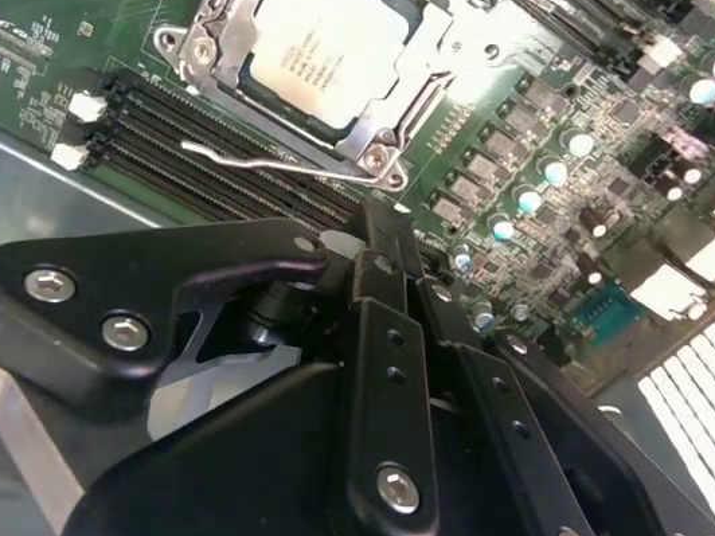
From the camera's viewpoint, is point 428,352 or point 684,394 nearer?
point 428,352

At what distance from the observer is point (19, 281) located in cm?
6.8

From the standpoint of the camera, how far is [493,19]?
174 mm

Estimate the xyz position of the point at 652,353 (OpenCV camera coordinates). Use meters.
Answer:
(0.116, 0.034, 0.211)

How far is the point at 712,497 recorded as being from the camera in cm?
16.9

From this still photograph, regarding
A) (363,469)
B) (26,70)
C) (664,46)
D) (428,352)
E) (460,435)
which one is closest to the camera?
(363,469)

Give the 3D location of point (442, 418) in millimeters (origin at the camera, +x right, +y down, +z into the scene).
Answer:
(14, 25, 91)

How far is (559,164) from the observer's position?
194 millimetres

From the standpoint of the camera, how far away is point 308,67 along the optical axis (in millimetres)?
176

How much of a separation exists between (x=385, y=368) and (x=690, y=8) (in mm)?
151

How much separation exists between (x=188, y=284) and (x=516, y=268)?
6.76 inches

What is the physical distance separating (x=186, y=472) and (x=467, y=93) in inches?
6.43

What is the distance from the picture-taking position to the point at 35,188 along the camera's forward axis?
0.200m

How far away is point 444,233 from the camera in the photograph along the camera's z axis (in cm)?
21.9

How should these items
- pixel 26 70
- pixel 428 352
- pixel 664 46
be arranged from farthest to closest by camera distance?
pixel 26 70 → pixel 664 46 → pixel 428 352

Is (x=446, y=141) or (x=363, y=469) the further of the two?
(x=446, y=141)

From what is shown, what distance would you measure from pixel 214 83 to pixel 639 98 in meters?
0.150

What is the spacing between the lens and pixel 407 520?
0.061m

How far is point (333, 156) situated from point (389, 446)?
0.477 feet

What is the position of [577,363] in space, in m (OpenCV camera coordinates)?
(0.092, 0.040, 0.225)

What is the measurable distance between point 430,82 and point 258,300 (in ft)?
0.368

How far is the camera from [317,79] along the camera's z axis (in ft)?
0.584

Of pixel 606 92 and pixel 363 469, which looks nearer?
pixel 363 469
